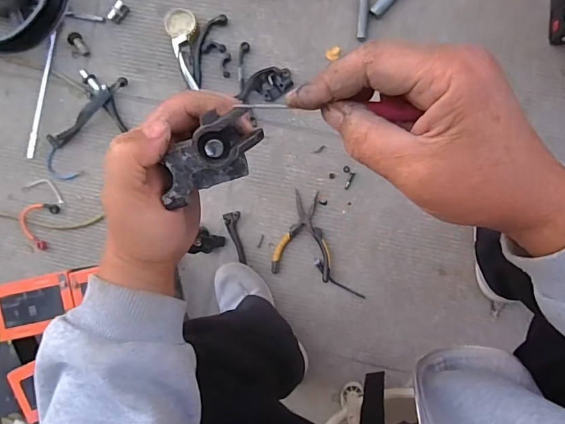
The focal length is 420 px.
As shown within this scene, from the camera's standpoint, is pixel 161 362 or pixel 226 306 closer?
pixel 161 362

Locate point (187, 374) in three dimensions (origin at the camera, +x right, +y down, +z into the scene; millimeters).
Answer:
(-66, 114, 293)

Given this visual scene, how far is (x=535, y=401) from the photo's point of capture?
0.832 ft

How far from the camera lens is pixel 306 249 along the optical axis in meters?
0.76

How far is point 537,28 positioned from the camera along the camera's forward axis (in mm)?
709

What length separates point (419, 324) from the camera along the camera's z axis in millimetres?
742

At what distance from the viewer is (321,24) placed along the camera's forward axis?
77.4cm

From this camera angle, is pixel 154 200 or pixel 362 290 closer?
pixel 154 200

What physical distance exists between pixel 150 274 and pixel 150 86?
626 millimetres

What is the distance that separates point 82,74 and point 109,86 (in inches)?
2.23

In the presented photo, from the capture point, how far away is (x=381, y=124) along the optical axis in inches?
7.74

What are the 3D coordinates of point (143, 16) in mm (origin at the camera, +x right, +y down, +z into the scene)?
(-255, -358, 816)

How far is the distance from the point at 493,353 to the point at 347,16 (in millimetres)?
616

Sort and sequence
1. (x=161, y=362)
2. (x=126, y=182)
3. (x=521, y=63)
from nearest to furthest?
(x=126, y=182) < (x=161, y=362) < (x=521, y=63)

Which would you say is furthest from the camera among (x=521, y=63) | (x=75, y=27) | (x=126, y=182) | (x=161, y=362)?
(x=75, y=27)

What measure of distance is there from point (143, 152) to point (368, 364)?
63.6cm

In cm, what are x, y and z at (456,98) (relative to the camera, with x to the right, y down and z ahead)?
(7.3, -4.7, 17.6)

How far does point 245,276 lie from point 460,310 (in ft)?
1.26

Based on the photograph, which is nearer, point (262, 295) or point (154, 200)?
point (154, 200)

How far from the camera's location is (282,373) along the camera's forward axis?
1.984 feet

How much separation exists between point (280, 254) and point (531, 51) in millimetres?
555

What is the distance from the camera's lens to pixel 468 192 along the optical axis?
0.612 feet

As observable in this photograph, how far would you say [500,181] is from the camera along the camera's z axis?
0.18 m
